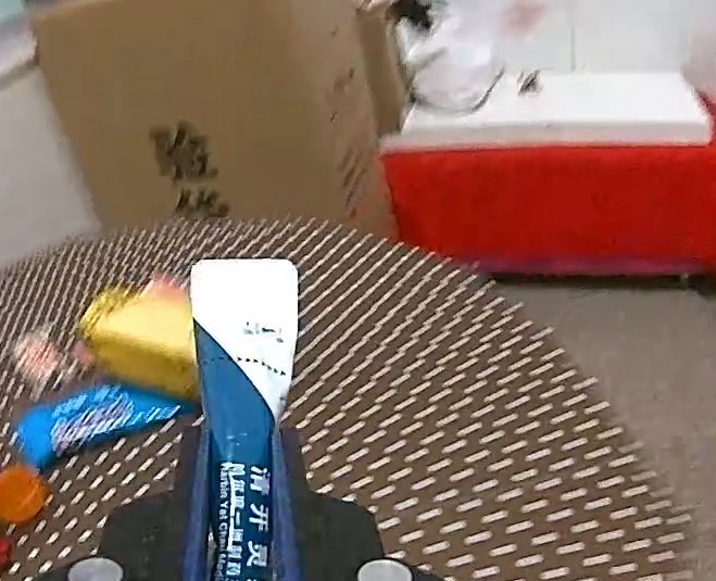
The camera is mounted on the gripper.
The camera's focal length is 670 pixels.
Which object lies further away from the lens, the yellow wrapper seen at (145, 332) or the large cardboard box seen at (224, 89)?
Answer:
The large cardboard box.
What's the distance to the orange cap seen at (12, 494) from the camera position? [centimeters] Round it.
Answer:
Approx. 28 centimeters.
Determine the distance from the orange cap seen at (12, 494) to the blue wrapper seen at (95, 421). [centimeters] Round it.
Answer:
Approx. 6 centimeters.
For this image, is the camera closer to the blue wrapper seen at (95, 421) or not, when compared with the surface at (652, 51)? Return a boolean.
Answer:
True
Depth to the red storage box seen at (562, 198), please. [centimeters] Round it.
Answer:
Approx. 130 centimeters.
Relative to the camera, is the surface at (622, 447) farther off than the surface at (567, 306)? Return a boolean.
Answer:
False
